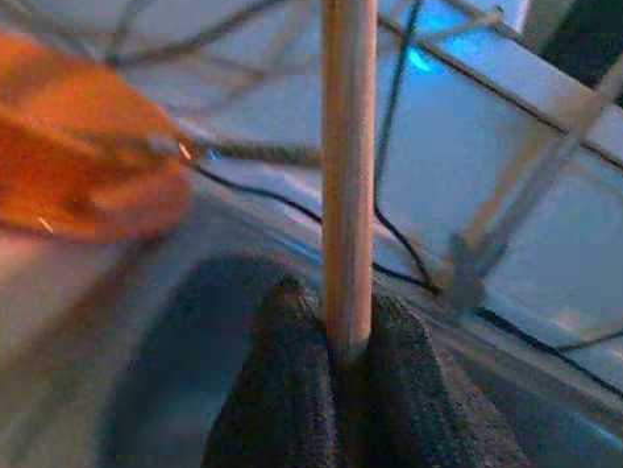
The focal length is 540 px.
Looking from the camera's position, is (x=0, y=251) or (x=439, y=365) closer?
(x=439, y=365)

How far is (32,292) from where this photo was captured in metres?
0.23

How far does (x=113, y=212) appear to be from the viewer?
0.31m

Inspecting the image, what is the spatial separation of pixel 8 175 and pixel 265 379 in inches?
9.71

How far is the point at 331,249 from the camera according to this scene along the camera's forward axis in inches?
3.15

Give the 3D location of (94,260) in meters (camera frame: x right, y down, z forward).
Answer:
(-0.117, 0.014, 0.281)

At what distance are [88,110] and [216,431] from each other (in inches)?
13.94

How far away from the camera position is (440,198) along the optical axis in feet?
1.63

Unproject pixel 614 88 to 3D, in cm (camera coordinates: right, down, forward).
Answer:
(23.4, -11.2, 42.9)

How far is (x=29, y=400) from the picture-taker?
17.8 cm

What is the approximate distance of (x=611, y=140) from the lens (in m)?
0.48

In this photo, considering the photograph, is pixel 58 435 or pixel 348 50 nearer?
pixel 348 50

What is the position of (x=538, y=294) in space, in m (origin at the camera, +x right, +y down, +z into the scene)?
(0.229, 0.062, 0.550)

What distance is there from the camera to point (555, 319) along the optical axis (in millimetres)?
557

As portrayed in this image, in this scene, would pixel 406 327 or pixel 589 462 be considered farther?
pixel 589 462

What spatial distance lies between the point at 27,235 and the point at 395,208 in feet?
1.07

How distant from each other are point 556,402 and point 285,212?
0.30 m

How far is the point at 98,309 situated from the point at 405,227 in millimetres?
324

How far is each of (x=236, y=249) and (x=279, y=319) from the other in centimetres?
32.7

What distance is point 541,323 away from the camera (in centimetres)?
55.8

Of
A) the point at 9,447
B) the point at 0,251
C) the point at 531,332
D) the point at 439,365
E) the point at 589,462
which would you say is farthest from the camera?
the point at 531,332

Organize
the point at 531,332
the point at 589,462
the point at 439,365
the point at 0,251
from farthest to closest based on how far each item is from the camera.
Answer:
the point at 531,332, the point at 589,462, the point at 0,251, the point at 439,365

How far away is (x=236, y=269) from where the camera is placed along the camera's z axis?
40.4 cm
